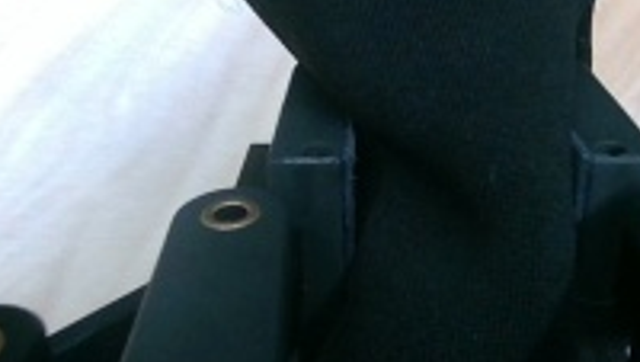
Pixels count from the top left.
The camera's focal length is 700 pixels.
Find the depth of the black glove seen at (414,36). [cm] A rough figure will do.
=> 8
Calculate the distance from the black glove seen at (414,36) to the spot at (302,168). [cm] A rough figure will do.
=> 2
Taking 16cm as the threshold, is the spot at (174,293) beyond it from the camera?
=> No.
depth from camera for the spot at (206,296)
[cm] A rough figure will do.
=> 7
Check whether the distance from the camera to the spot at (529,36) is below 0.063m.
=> No.
